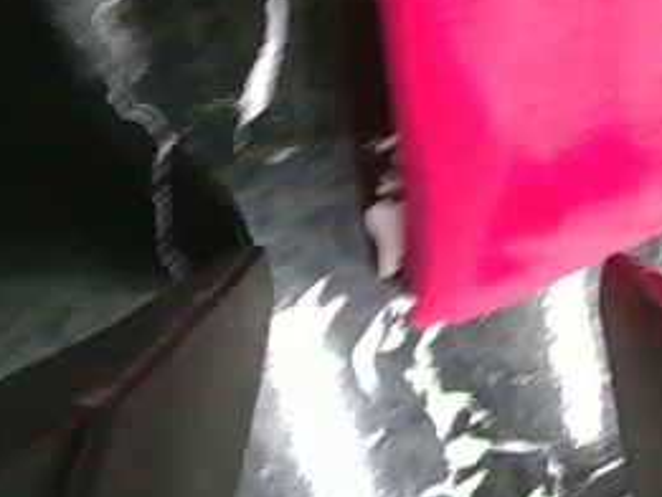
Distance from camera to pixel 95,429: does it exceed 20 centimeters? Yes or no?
No.

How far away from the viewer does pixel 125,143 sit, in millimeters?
137 millimeters.

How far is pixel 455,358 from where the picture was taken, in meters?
0.184 meters.

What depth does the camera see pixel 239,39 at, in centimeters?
13.5 centimeters.

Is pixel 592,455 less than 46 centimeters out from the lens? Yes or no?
Yes.

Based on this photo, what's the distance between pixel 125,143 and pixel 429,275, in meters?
0.051 meters.

